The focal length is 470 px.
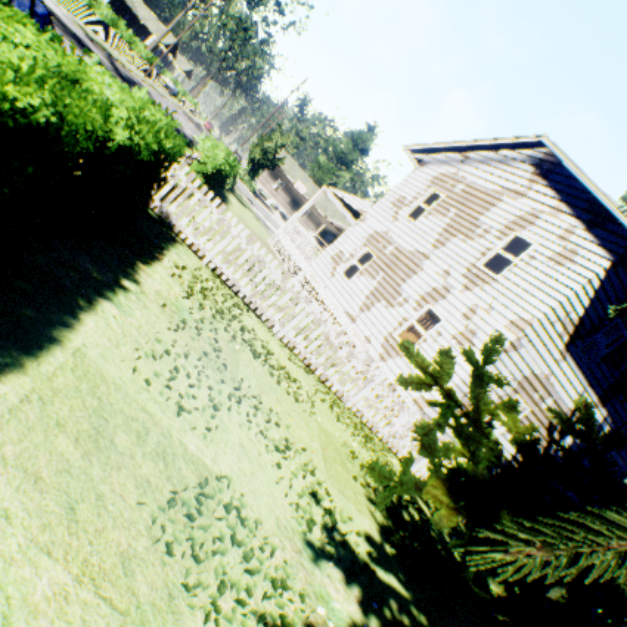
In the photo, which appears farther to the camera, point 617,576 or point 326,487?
point 326,487

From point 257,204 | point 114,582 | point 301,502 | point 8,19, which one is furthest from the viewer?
point 257,204

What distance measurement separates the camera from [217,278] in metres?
10.8

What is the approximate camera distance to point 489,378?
3.77 m

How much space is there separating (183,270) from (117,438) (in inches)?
218

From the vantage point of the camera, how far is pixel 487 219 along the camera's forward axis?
56.1 ft

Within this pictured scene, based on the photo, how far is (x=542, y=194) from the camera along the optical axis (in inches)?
641

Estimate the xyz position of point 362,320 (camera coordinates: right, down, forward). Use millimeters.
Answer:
(1698, 242, 17918)

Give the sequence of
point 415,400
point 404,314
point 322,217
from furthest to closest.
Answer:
point 322,217 > point 404,314 > point 415,400

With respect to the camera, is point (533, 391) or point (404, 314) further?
point (404, 314)

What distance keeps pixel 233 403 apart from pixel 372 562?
2788 millimetres

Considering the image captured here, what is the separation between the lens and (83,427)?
11.9 ft

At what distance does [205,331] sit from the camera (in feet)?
24.9

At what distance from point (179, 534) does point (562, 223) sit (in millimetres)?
14879

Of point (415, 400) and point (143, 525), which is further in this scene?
point (415, 400)

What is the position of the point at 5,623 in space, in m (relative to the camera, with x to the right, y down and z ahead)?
(-1.53, 1.53, 2.23)

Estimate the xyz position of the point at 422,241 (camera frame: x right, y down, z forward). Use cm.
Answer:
(402, -278, 1847)

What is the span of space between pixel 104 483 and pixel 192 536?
2.90 ft

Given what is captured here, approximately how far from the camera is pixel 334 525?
244 inches

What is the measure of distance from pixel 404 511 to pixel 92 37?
35.5 meters

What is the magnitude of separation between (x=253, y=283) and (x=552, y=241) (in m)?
9.46

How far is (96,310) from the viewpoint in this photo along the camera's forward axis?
5.09 metres

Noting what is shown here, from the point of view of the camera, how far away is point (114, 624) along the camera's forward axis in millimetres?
2734
